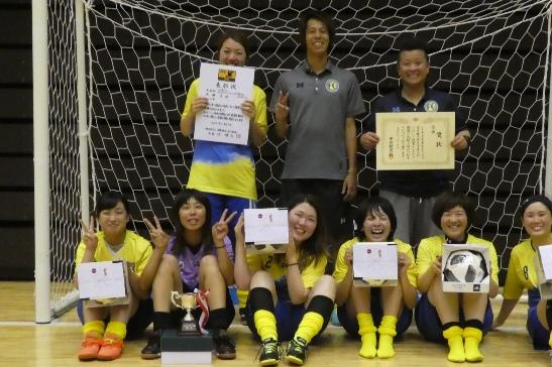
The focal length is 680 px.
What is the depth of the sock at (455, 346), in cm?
336.7
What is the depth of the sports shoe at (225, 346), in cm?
335.5
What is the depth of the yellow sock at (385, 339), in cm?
337.9
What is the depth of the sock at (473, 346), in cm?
335.2
